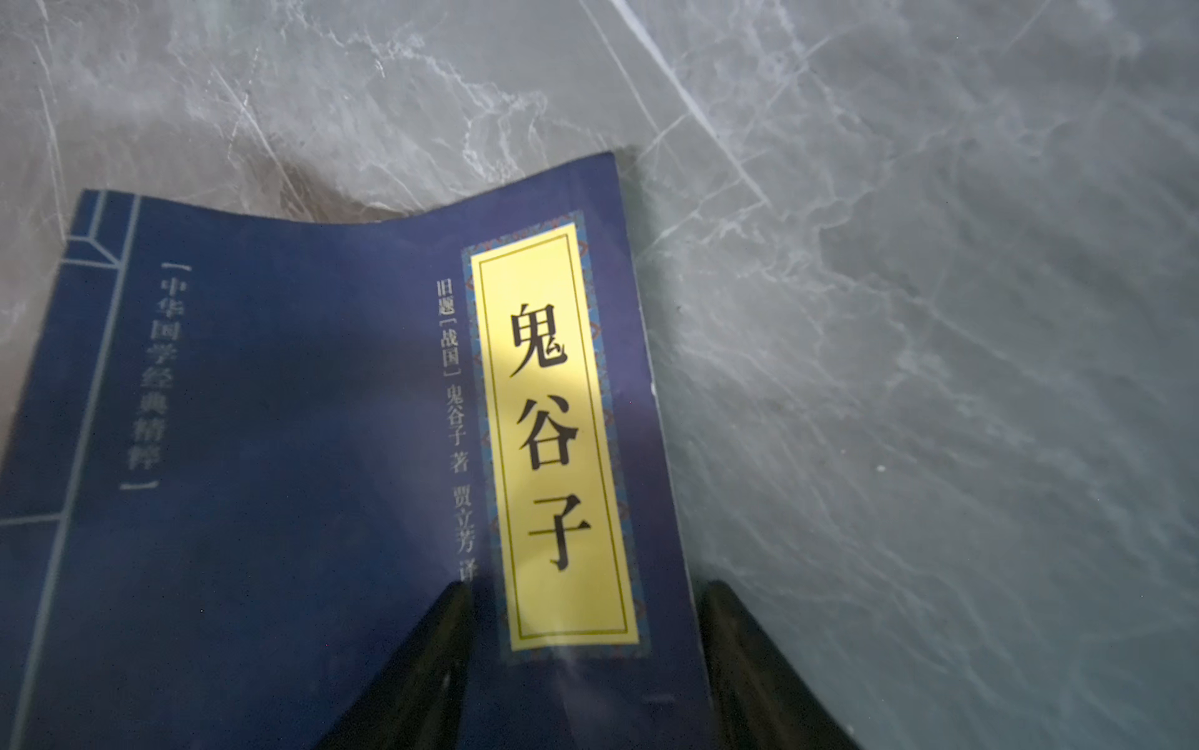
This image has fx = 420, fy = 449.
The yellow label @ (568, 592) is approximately twenty-eight millimetres in width.
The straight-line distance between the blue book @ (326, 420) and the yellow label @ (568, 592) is sixty-nine millimetres.
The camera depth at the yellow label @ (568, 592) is ninety-three millimetres.
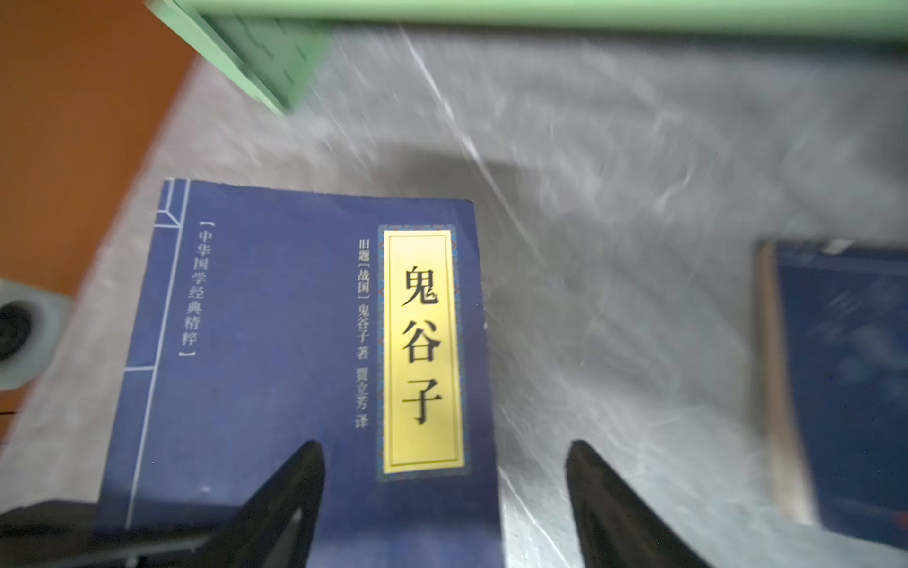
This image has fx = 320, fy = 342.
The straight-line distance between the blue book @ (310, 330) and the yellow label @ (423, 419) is fifty-five millimetres.
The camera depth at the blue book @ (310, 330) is one hundred twenty-five millimetres.
